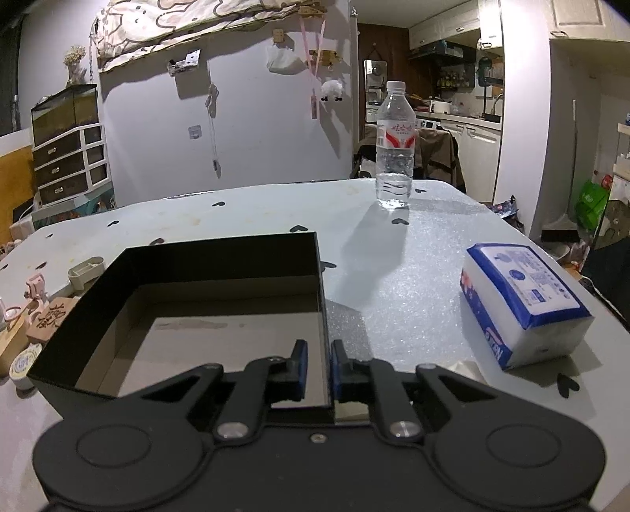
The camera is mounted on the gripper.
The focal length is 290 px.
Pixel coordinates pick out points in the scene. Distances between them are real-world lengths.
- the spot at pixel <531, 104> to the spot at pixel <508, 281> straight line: 167 centimeters
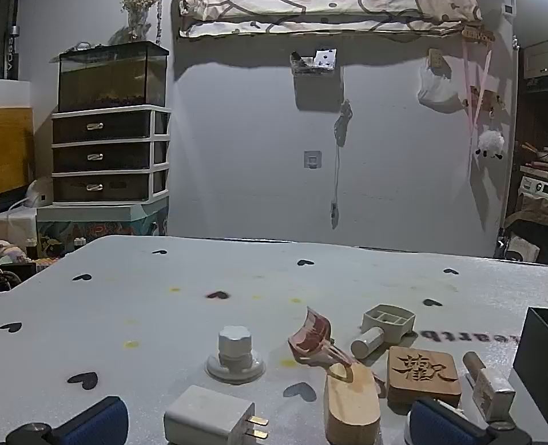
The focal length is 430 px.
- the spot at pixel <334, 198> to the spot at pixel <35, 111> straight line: 114 centimeters
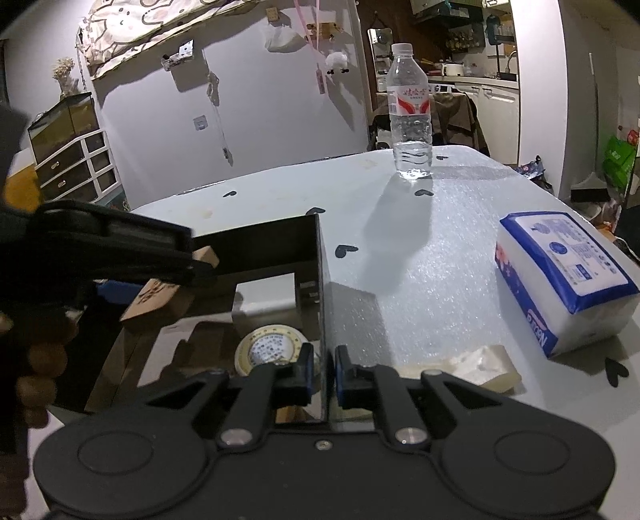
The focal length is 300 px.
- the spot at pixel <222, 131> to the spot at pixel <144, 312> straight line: 112 centimeters
